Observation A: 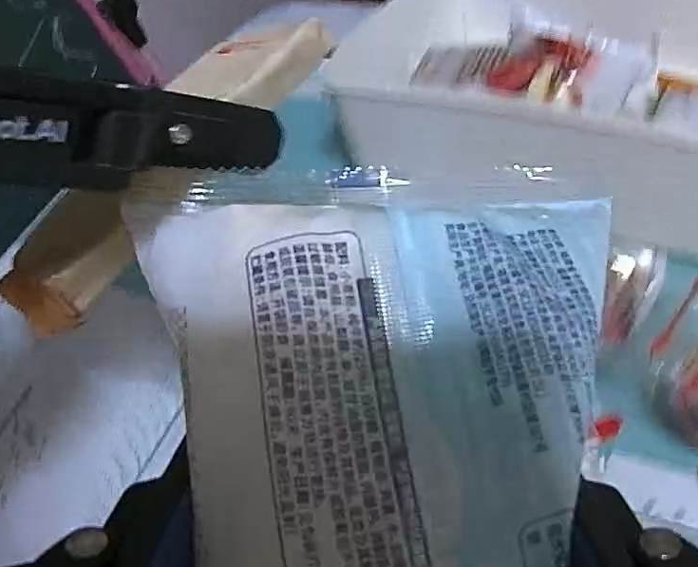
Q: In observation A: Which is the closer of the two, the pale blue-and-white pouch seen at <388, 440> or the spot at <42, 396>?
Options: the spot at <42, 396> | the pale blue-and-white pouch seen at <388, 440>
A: the pale blue-and-white pouch seen at <388, 440>
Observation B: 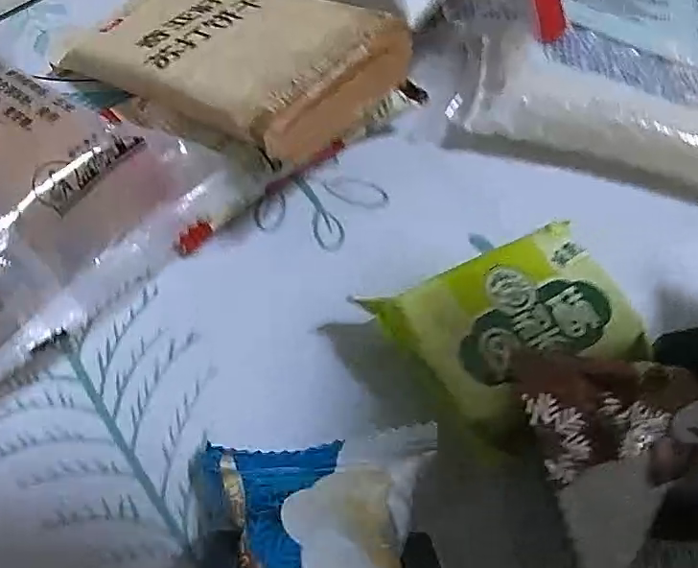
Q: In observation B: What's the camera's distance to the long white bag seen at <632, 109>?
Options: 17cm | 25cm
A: 17cm
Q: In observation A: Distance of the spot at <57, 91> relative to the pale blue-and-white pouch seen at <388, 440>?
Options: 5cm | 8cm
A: 8cm
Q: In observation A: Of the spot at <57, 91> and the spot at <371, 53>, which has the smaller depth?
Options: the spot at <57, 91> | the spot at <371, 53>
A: the spot at <57, 91>
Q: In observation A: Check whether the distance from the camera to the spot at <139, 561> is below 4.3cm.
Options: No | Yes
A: No
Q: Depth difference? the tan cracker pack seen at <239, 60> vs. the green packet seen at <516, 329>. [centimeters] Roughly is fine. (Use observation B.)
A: 2cm.
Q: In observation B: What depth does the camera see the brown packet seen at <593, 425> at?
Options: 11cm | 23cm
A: 11cm
